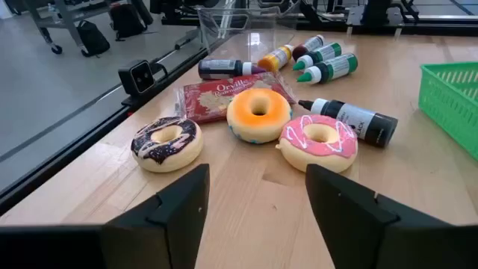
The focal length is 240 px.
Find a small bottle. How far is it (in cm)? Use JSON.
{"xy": [374, 125], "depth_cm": 27.0}
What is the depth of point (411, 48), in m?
0.504
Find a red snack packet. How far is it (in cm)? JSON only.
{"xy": [205, 97], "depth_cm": 37.3}
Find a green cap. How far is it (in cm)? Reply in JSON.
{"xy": [306, 78], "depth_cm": 39.3}
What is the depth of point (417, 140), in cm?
28.0
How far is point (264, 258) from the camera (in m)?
0.186
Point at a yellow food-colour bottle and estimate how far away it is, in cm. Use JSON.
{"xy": [276, 59], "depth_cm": 43.7}
